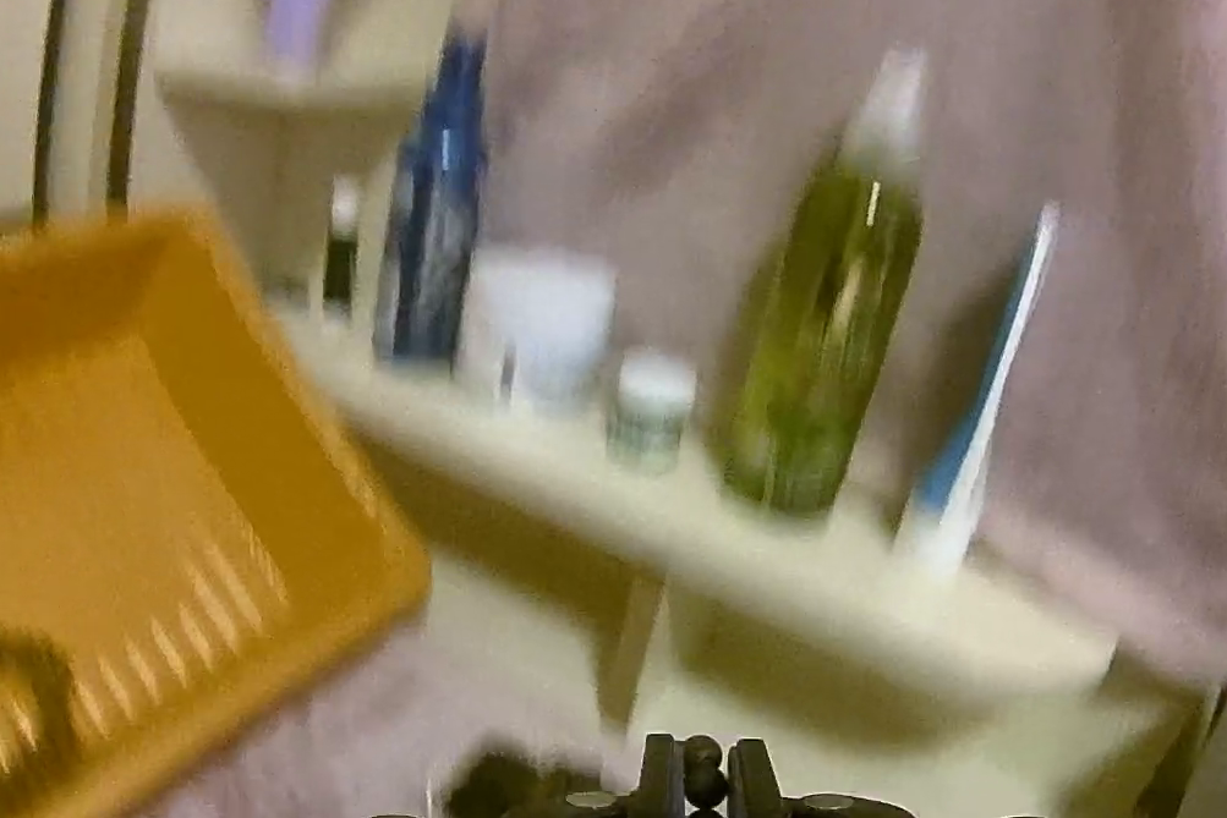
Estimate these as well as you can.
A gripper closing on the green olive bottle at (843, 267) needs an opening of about 1.8 inches.
